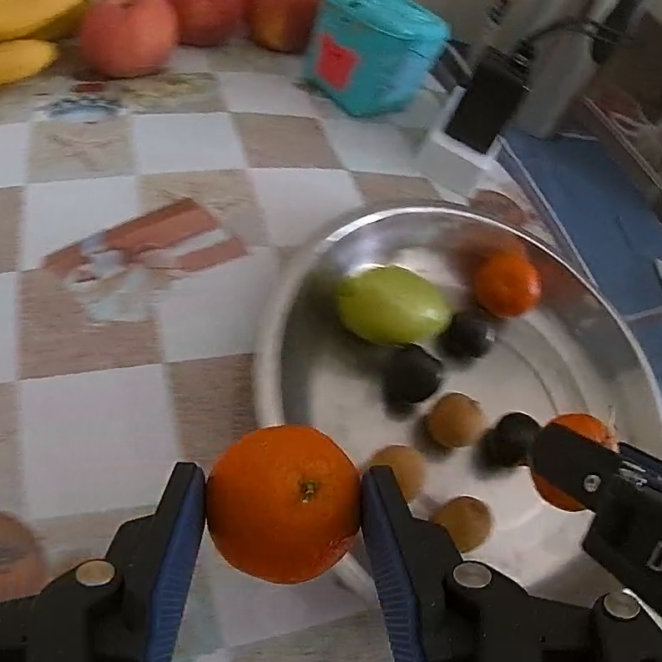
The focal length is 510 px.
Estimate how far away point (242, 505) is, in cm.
11.5
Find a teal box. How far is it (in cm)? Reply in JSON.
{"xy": [372, 49], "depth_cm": 31.1}
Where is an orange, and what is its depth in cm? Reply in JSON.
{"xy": [284, 490], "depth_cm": 11.3}
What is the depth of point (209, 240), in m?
0.27
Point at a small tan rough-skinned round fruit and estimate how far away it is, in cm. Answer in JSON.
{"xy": [465, 517], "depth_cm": 19.2}
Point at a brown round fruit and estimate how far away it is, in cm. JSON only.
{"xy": [456, 422], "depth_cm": 21.7}
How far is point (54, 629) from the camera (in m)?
0.06
